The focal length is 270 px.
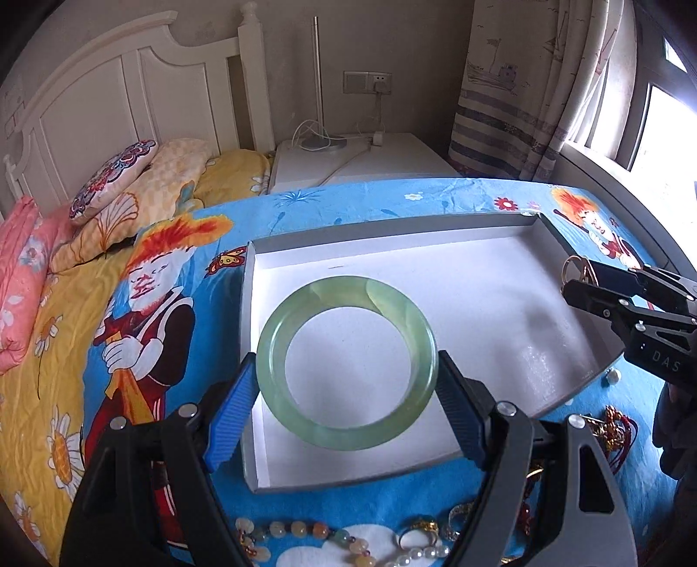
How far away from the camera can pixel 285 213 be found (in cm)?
27.0

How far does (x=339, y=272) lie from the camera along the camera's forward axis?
211 mm

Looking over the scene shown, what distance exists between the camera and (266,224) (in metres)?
0.26

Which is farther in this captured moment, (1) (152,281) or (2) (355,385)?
(1) (152,281)

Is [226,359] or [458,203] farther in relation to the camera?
[458,203]

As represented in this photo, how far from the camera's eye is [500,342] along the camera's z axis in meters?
0.17

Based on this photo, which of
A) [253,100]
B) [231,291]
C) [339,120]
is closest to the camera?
[231,291]

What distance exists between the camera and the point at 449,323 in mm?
179

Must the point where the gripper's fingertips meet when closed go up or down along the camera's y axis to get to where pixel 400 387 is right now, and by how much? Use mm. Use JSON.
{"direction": "down", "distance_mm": 25}

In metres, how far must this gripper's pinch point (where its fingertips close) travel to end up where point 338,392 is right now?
0.03

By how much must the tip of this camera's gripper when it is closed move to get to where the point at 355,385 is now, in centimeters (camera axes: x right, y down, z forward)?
(0.5, 2.3, 2.3)

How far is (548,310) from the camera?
0.18 metres

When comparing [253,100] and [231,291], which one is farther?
[253,100]

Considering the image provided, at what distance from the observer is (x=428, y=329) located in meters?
0.10

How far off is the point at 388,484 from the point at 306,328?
0.11m

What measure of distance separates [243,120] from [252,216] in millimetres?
734

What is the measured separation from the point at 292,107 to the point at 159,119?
0.49 m

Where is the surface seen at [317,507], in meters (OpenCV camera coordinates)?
(-0.016, 0.117, 0.107)

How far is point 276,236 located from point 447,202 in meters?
0.20

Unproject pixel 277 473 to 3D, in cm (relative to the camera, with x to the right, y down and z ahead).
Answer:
(-3.8, 10.1, 11.7)

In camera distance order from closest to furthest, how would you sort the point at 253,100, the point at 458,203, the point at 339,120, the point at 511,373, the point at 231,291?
the point at 511,373, the point at 231,291, the point at 458,203, the point at 253,100, the point at 339,120

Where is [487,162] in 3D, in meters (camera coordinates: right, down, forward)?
(0.416, -0.373, 0.659)

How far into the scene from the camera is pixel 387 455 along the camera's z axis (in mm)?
125

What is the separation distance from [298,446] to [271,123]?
0.94 m

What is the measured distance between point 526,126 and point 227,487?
90.3cm

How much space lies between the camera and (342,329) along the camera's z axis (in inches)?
7.03

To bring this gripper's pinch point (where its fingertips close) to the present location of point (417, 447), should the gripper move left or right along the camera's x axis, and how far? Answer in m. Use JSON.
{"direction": "right", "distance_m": 0.039}
